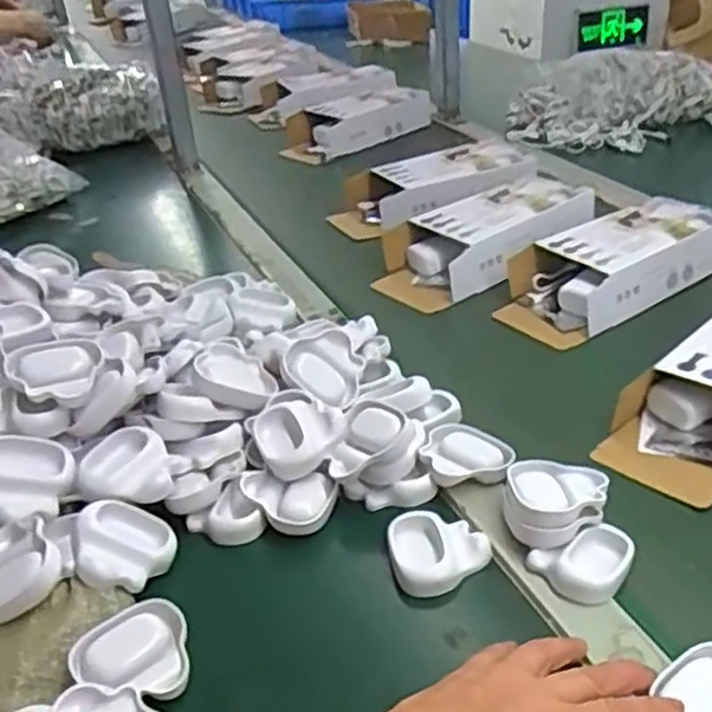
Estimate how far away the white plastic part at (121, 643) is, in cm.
44.4
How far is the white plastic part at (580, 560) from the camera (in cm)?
47.7
